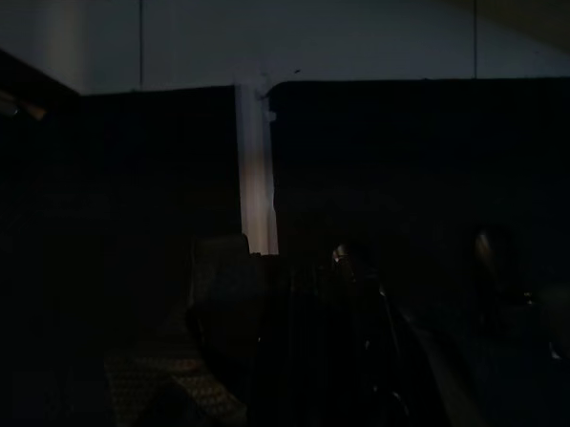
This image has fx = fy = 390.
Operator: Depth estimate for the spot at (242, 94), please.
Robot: Somewhere near 26.8 in.
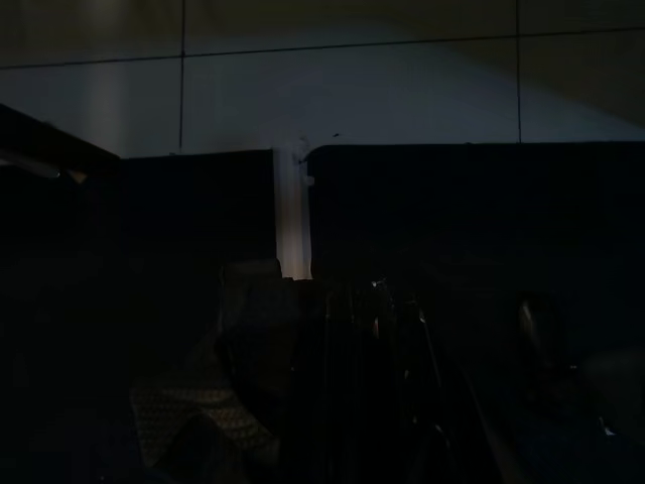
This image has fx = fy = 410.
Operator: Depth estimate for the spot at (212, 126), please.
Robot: Somewhere near 28.7 in.
